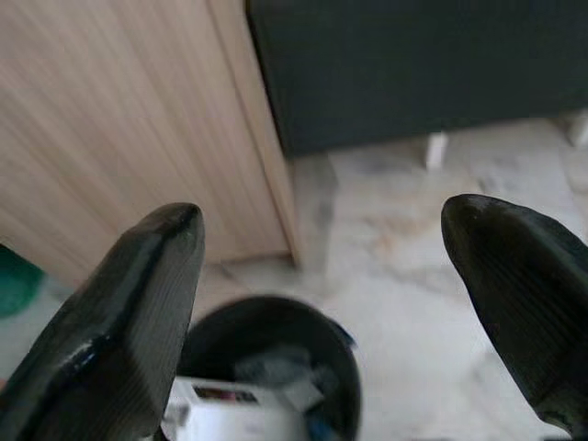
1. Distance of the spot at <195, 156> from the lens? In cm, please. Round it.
It's about 63 cm away.
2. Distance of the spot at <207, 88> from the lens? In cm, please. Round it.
It's about 52 cm away.
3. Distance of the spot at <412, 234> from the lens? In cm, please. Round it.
It's about 87 cm away.
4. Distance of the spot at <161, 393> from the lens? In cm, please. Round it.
It's about 7 cm away.
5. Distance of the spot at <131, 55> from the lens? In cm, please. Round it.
It's about 47 cm away.
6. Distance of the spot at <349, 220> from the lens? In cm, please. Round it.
It's about 92 cm away.
